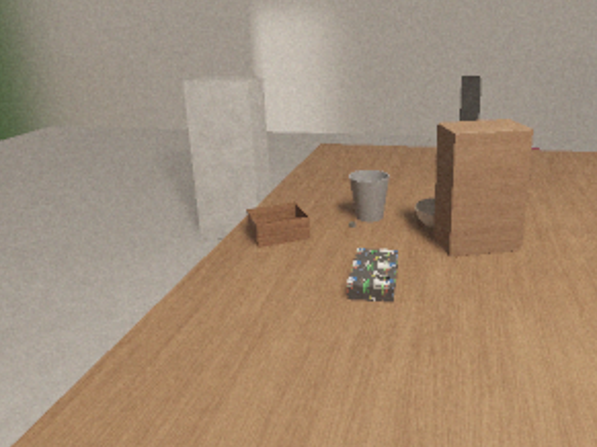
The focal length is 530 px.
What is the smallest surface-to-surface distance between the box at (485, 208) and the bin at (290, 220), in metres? 0.22 m
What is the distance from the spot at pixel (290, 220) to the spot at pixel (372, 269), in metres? 0.20 m
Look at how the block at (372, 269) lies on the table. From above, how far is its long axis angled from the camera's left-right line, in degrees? 77 degrees
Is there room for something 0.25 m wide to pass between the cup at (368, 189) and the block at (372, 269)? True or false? False
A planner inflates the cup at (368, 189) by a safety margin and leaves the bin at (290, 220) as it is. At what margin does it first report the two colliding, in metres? 0.10 m
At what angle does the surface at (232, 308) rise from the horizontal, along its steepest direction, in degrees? 0 degrees
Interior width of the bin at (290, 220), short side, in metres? 0.08 m
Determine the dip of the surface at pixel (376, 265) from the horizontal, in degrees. 1 degree
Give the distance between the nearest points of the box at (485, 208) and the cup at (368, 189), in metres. 0.11 m
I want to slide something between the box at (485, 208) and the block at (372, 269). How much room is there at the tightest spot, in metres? 0.09 m
